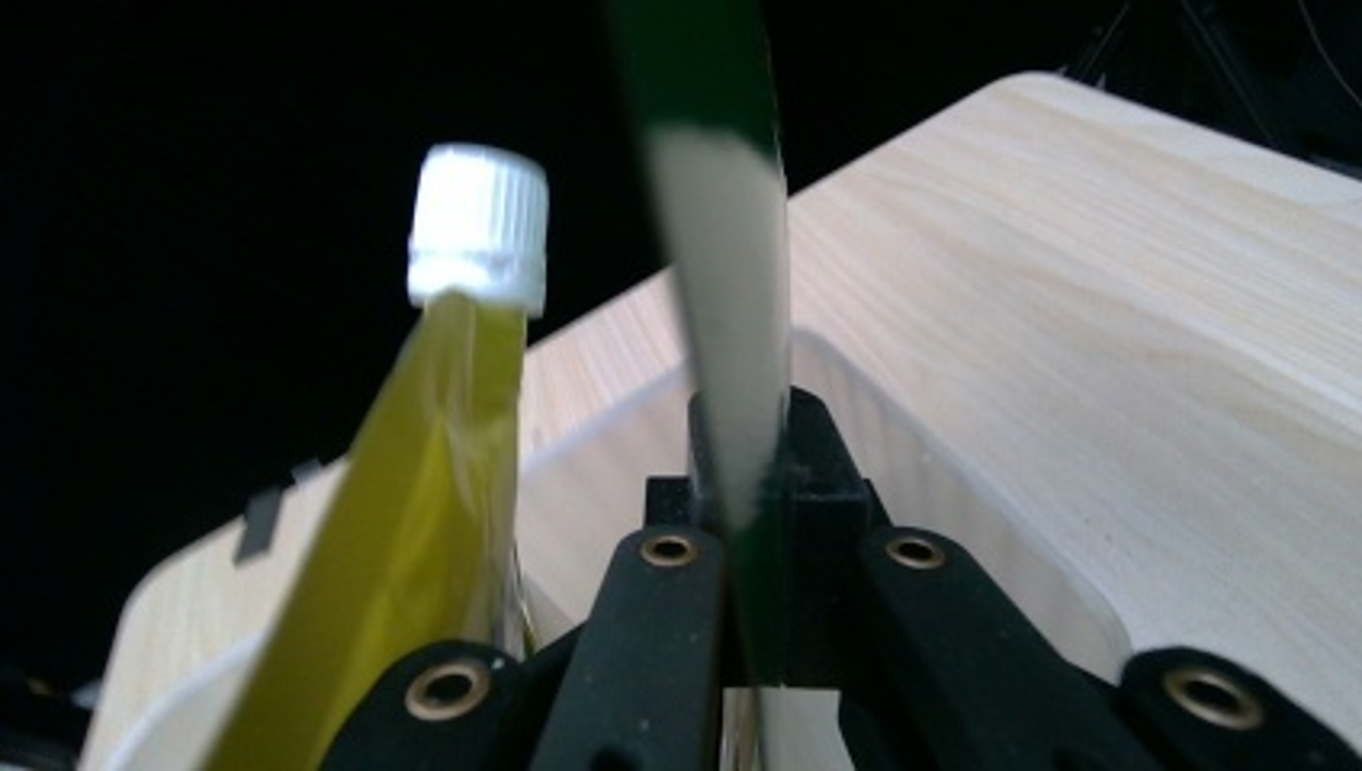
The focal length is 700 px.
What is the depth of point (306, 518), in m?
0.381
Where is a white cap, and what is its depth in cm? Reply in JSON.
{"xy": [480, 223], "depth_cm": 9.8}
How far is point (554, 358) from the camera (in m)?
0.394
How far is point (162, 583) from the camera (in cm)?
39.3
